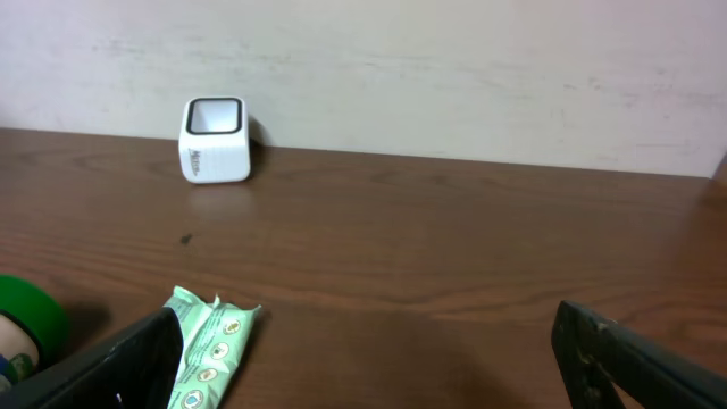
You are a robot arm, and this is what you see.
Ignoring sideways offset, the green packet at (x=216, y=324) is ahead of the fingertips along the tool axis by 134 millimeters.
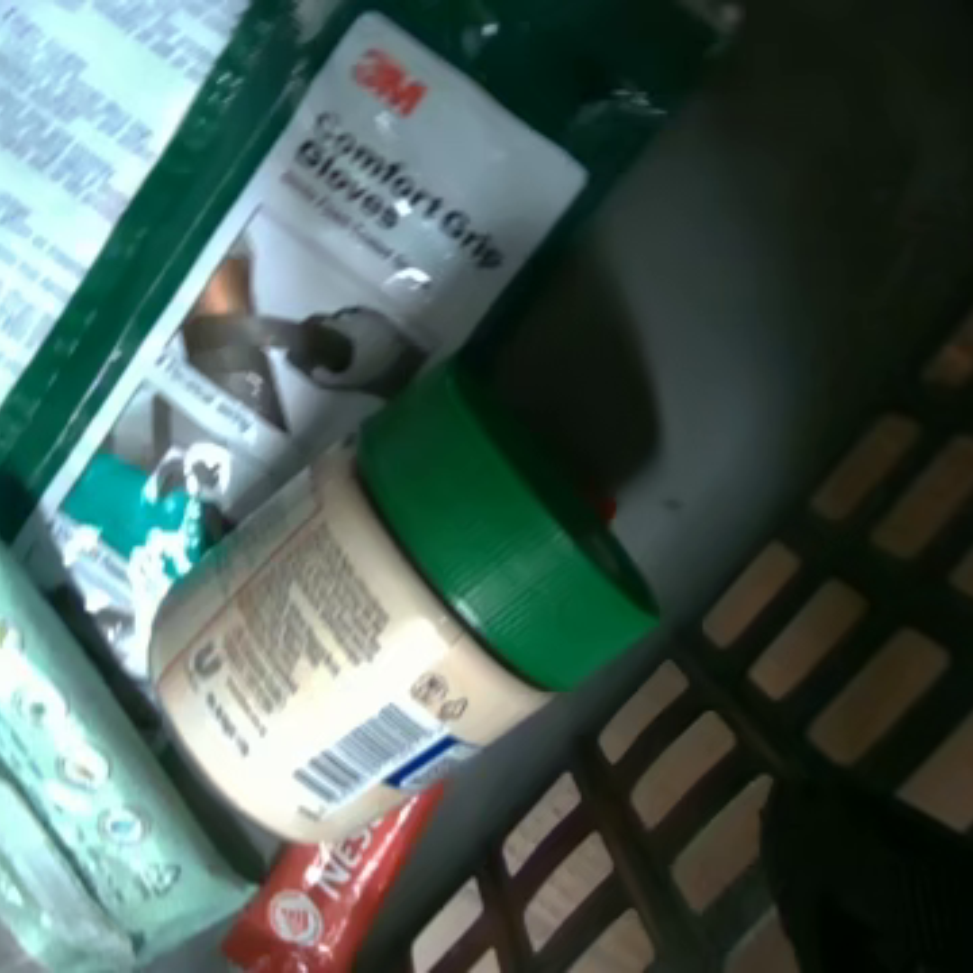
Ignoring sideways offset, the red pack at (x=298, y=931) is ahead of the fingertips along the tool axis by 84 millimeters.
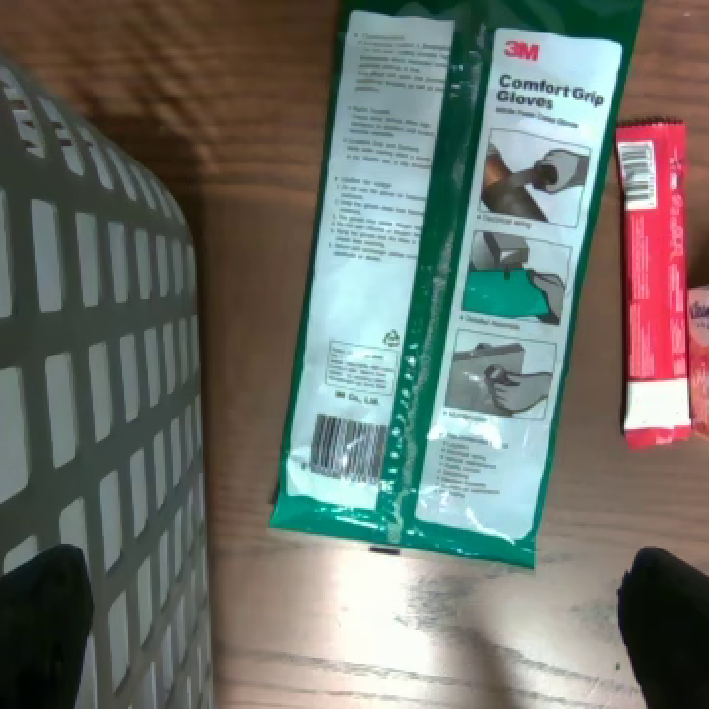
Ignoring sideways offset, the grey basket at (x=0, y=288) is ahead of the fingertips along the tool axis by 51 millimeters.
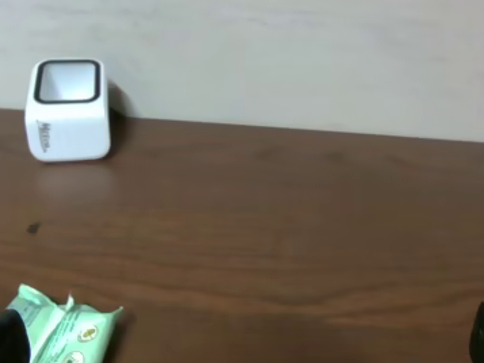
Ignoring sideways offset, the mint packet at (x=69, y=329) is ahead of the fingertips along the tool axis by 134 millimeters.
